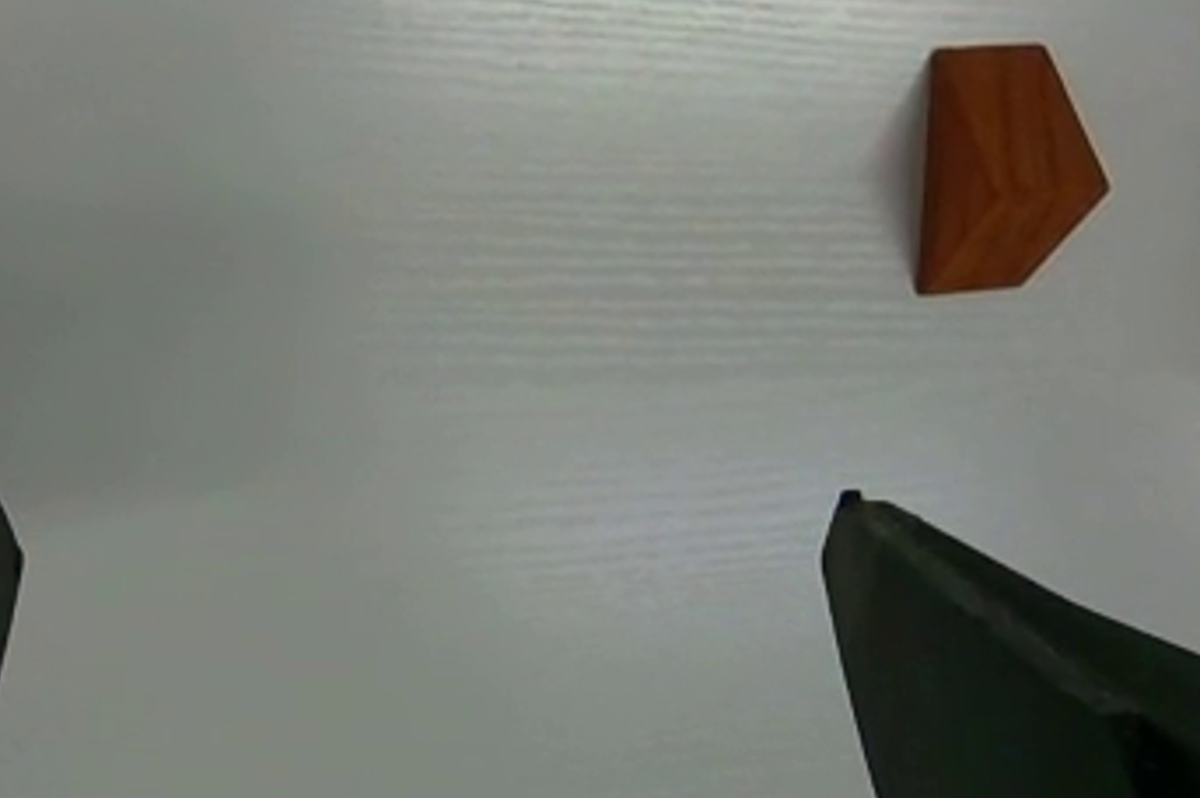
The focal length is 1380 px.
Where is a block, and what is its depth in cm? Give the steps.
Pixel: (1016, 176)
Edge pixels: (1012, 47), (1012, 285)
Size in pixels = 285 - 47 = 238 px
True size ≈ 5.6 cm
Depth = focal length × true size / size in pixels = 1380 × 5.6 / 238 = 32.5 cm
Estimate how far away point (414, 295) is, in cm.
30.2
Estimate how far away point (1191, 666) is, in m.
0.094
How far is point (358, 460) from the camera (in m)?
0.309
